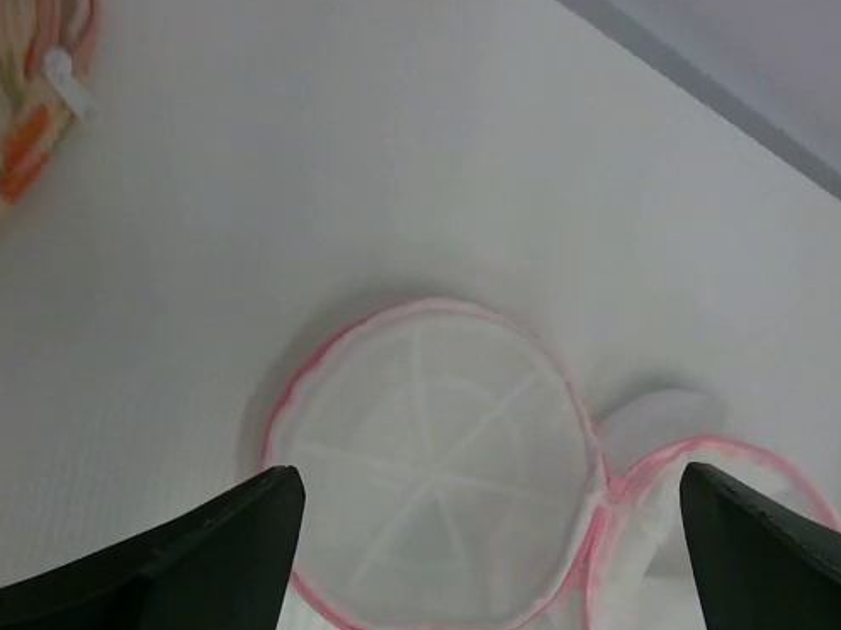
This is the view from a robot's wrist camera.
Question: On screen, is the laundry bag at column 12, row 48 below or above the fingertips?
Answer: above

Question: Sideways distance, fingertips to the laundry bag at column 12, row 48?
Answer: 5.9 inches left

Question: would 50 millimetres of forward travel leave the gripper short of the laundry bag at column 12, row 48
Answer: yes

